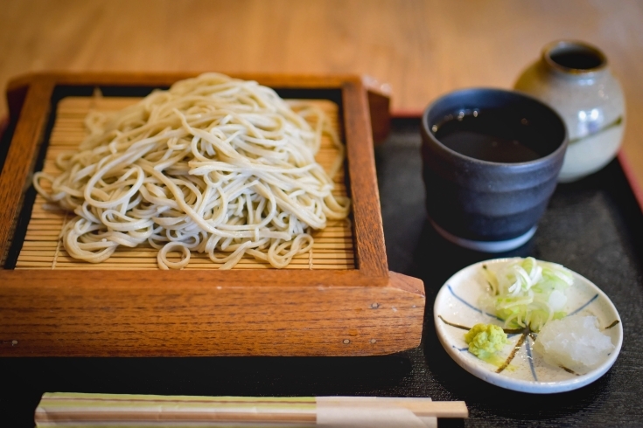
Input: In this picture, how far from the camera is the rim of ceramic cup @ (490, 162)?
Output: approx. 504 mm
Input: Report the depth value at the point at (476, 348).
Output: approx. 476 mm
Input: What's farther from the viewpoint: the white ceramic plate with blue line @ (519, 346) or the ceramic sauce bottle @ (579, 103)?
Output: the ceramic sauce bottle
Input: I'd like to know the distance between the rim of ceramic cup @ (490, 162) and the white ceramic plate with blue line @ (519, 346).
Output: approx. 96 mm
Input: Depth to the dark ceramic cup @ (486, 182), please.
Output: approx. 511 mm
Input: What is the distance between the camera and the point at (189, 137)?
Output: approx. 519 mm
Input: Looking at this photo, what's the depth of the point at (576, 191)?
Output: approx. 596 mm
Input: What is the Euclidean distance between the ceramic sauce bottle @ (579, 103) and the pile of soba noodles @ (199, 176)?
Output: approx. 230 mm
